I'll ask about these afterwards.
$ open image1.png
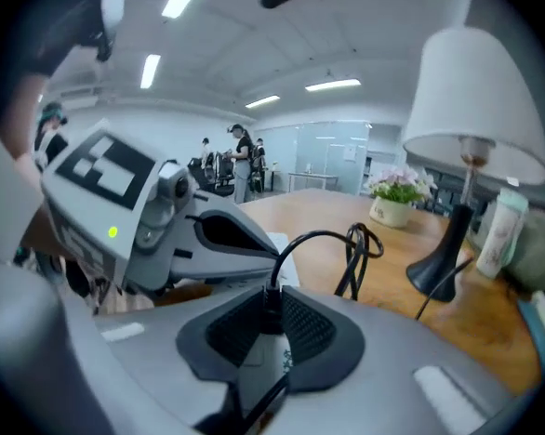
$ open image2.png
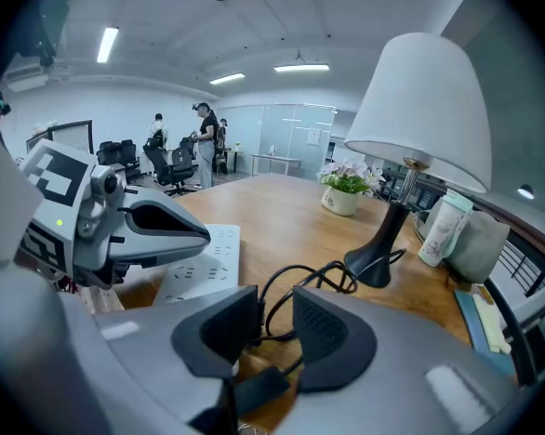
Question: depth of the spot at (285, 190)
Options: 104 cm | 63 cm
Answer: 63 cm

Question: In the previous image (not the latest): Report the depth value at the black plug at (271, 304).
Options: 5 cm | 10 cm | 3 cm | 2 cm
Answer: 10 cm

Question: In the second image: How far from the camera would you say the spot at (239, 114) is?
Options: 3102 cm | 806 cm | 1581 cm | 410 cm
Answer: 410 cm

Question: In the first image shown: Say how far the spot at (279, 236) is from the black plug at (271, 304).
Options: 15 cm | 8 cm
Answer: 15 cm

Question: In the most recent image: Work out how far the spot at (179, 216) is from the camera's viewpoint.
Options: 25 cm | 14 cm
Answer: 14 cm

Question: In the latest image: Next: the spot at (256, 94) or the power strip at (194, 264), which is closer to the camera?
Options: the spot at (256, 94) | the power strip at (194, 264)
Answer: the power strip at (194, 264)

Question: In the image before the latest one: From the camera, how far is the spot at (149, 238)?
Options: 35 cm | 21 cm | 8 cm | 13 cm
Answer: 8 cm

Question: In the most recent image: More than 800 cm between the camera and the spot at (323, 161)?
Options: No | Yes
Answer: No

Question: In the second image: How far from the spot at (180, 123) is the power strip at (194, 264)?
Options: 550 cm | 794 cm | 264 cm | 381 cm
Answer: 550 cm

